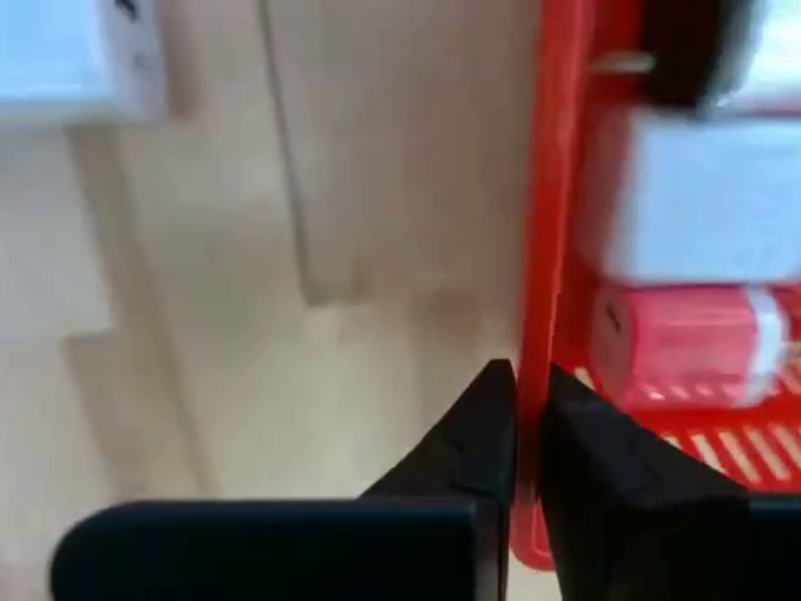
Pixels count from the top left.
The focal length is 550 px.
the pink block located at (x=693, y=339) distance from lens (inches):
5
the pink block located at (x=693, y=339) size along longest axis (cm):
5
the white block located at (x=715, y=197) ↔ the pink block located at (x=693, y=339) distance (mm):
31
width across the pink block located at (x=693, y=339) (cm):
3
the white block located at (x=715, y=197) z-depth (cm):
11
